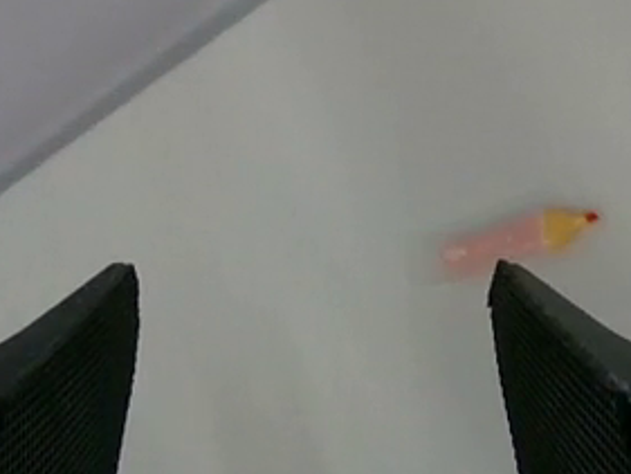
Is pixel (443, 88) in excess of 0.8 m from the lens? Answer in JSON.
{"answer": false}
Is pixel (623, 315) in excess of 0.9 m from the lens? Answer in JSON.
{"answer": false}
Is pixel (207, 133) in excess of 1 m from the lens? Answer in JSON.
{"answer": false}
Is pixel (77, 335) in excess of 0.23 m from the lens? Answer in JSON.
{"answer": false}
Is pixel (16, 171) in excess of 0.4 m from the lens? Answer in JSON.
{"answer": true}
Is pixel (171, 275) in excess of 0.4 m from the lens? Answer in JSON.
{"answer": true}
